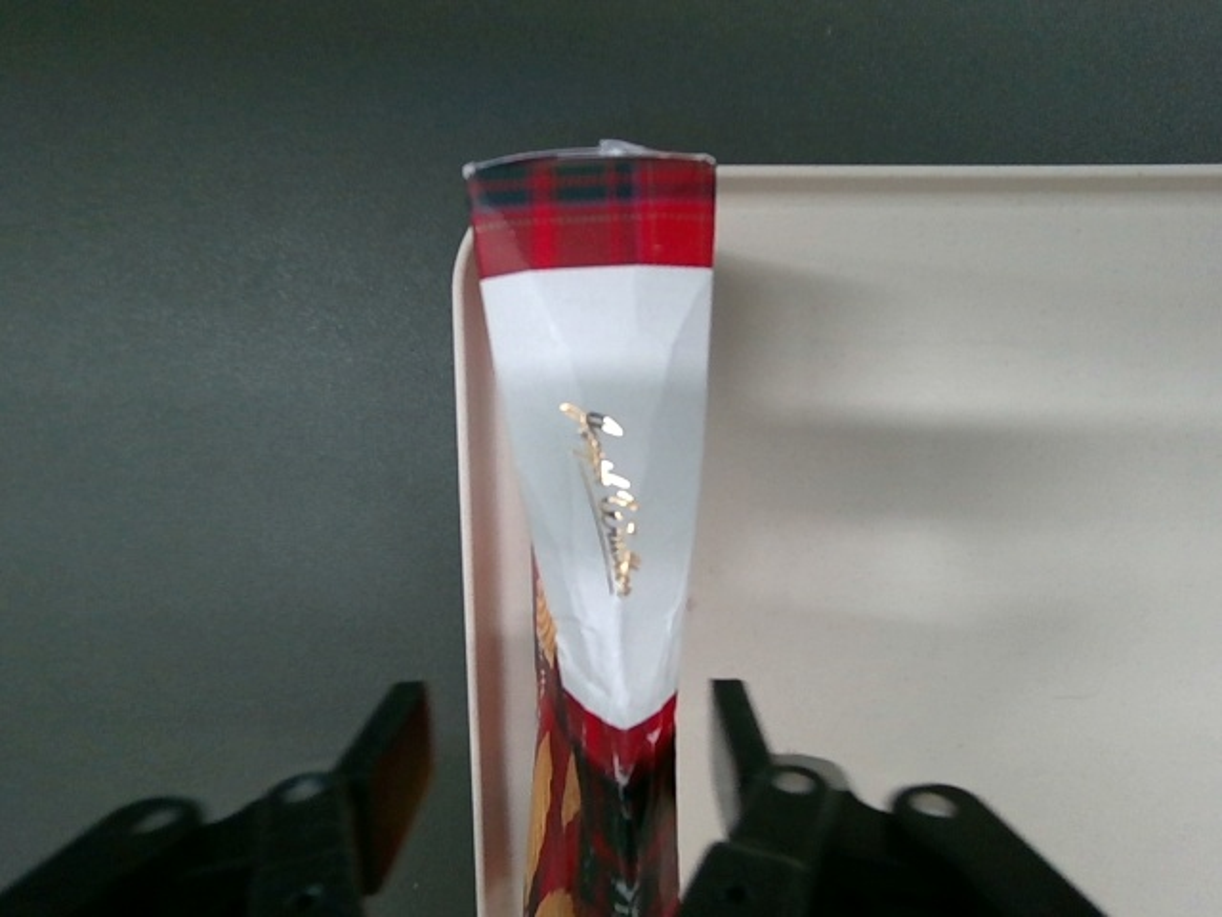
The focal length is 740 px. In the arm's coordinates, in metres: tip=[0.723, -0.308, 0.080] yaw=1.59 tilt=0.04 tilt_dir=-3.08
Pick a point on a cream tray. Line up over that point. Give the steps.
Cream tray: pixel (955, 572)
Where the gripper would land: (562, 705)
Gap right in the picture ≈ 0.118 m
Gap up in the picture ≈ 0.010 m
Picture right, in the arm's axes = (cos(yaw), sin(yaw)) = (cos(1.59), sin(1.59)) = (-0.019, 1.000)
Picture up, in the arm's axes = (-sin(yaw), cos(yaw)) = (-1.000, -0.019)
Move = gap right · picture right + gap up · picture up = 0.118 · (-0.019, 1.000) + 0.010 · (-1.000, -0.019) = (-0.012, 0.118) m
New position = tip + move = (0.723, -0.308) + (-0.012, 0.118) = (0.711, -0.190) m
Length of the move = √((-0.012)² + 0.118²) = 0.119 m
Lined up to begin with (within 0.02 m)? 0.119 ≥ 0.02, so no
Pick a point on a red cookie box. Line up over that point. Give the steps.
Red cookie box: pixel (598, 442)
Where the gripper would land: (562, 705)
Gap right in the picture ≈ 0.010 m
Gap up in the picture ≈ 0.063 m
Picture right, in the arm's axes = (cos(yaw), sin(yaw)) = (cos(1.59), sin(1.59)) = (-0.019, 1.000)
Picture up, in the arm's axes = (-sin(yaw), cos(yaw)) = (-1.000, -0.019)
Move = gap right · picture right + gap up · picture up = 0.010 · (-0.019, 1.000) + 0.063 · (-1.000, -0.019) = (-0.063, 0.009) m
New position = tip + move = (0.723, -0.308) + (-0.063, 0.009) = (0.660, -0.299) m
Length of the move = √((-0.063)² + 0.009²) = 0.064 m
Lined up to begin with (within 0.02 m)? 0.064 ≥ 0.02, so no
